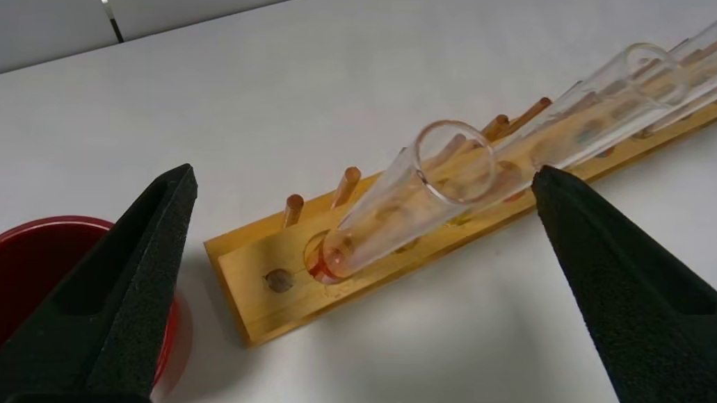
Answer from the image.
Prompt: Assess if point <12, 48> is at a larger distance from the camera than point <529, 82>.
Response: nope

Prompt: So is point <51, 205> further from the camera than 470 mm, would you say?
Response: nope

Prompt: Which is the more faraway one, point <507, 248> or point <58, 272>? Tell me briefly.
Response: point <507, 248>

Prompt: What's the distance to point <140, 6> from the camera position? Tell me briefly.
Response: Around 277 mm.

